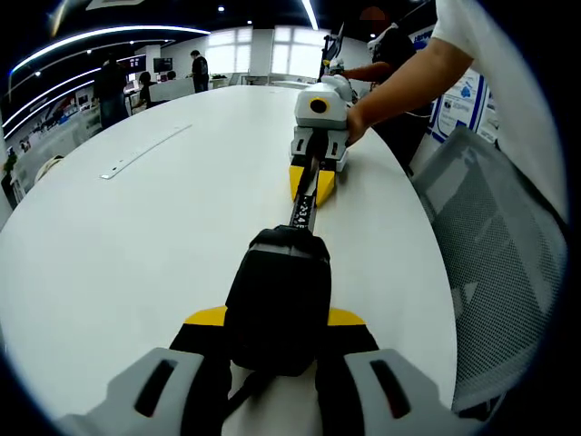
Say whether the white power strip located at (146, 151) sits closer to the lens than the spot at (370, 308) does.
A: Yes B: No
B
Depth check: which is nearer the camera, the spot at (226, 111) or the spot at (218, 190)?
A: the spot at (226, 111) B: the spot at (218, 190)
B
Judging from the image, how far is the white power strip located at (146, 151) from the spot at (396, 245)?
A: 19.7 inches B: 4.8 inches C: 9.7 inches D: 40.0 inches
A
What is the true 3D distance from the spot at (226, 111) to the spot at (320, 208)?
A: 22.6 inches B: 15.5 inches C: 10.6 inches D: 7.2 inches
A
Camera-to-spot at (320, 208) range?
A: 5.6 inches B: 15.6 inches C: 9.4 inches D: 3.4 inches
C
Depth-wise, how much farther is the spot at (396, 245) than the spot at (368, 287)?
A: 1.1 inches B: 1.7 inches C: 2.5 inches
B
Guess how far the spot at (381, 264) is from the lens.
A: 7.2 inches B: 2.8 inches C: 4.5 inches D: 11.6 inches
A
